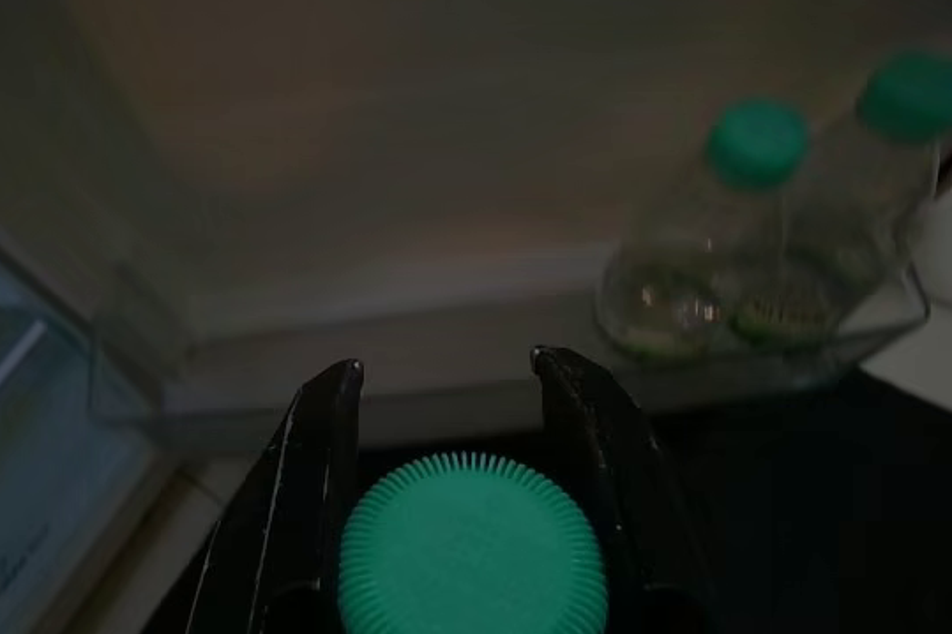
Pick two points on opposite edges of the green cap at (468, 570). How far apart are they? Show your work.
True size: about 2.7 cm
Edge pixels: (340, 570), (606, 570)
Size in the image = 606 - 340 = 266 px
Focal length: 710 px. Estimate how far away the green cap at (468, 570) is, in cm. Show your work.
Depth = focal length * true size / size in the image = 710 * 2.7 / 266 = 7.2 cm
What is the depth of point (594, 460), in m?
0.080
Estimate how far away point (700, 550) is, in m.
0.070
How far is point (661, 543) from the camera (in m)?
0.071
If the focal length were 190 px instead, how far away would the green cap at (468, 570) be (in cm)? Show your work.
Depth = focal length * true size / size in the image = 190 * 2.7 / 266 = 1.9 cm
